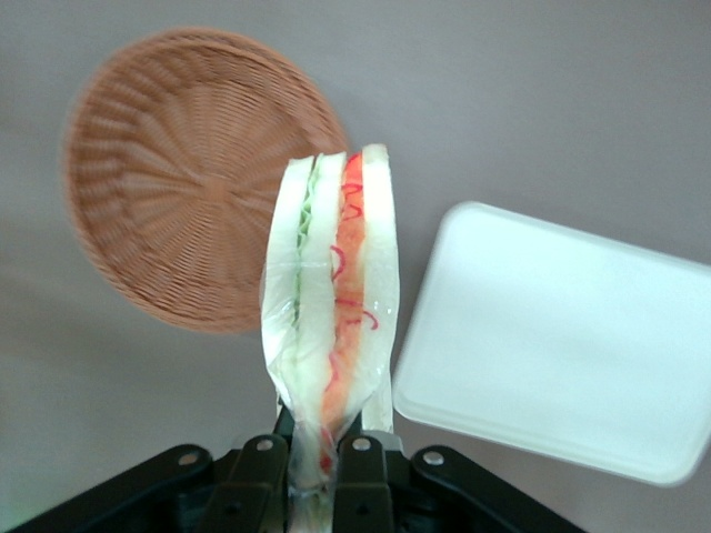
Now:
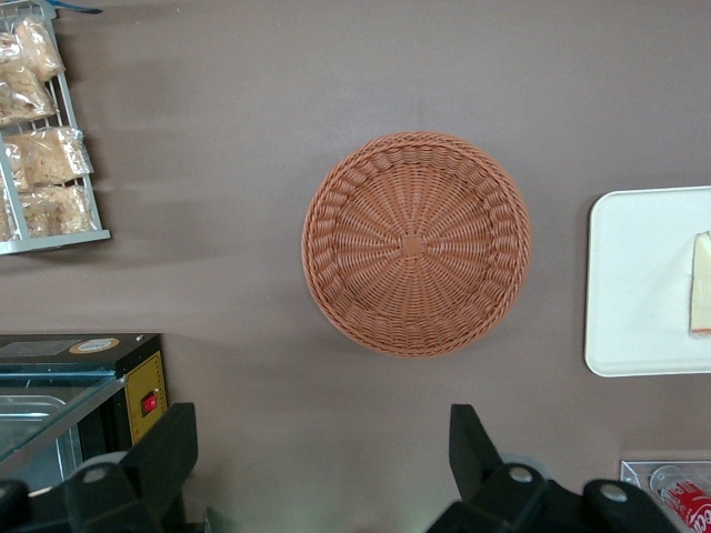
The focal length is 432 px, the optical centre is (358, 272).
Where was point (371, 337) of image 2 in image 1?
[132, 284]
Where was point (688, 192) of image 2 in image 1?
[563, 232]
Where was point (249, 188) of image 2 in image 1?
[34, 47]
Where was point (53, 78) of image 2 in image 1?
out of view
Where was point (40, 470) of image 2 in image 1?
out of view
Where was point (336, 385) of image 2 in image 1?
[96, 330]
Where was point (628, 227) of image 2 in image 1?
[484, 251]
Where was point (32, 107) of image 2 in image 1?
out of view
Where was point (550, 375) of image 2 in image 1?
hidden
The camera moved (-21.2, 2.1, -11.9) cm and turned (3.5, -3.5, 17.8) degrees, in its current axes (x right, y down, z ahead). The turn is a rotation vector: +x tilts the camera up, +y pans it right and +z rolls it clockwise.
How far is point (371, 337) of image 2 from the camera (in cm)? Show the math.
Same point in image 1: (132, 284)
Lens distortion: small
With the camera's turn undone = (132, 284) rotated by (-3.5, 3.5, -17.8) degrees = (181, 373)
Shift in x = 181 - 371 = -190 px
Pixels from centre = 181 - 358 = -177 px
Depth = (focal length × move right - pixels from centre × move ahead) / shift = (432 × (-21.2) - (-177) × (-11.9)) / (-190) = (-9158.4 - 2106.3) / (-190) = -11264.7 / (-190) = 59.3 cm
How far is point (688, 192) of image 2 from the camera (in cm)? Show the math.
Same point in image 1: (563, 232)
Lens distortion: small
With the camera's turn undone = (563, 232) rotated by (-3.5, 3.5, -17.8) degrees = (575, 191)
Shift in x = 575 - 688 = -113 px
Pixels from centre = 575 - 358 = 217 px
Depth = (focal length × move right - pixels from centre × move ahead) / shift = (432 × (-21.2) - 217 × (-11.9)) / (-113) = (-9158.4 - (-2582.3)) / (-113) = -6576.1 / (-113) = 58.2 cm
